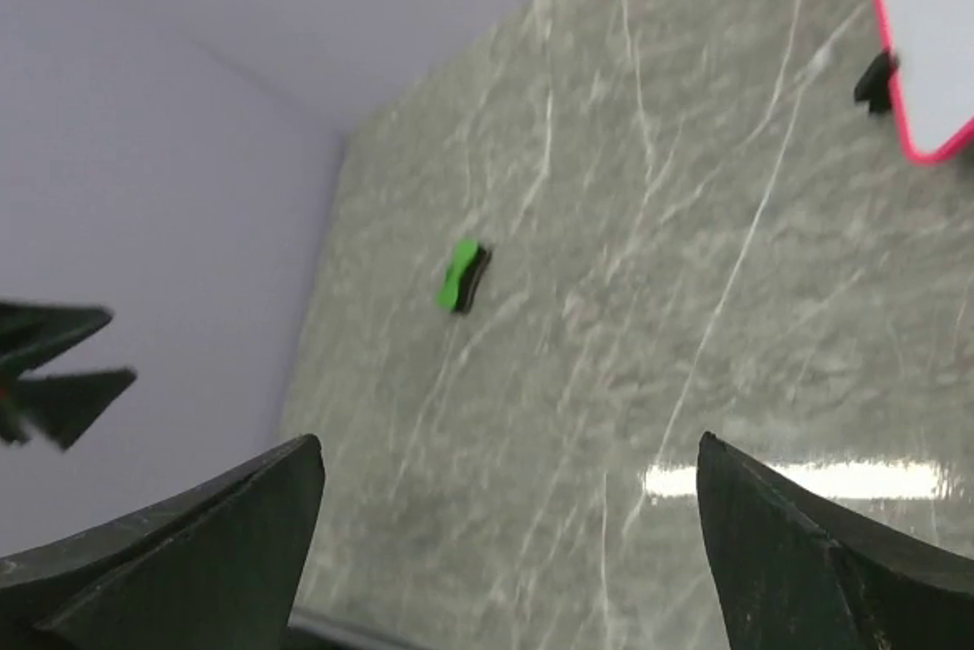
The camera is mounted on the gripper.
1. Work out how far left or right the whiteboard at (x=966, y=35) is from the claw. In centimeters, please. Positive means right.
+21.9
2. Measured only along the gripper's pointing direction, how far away from the fingertips is the whiteboard at (x=966, y=35)? In centimeters, please.
25.2
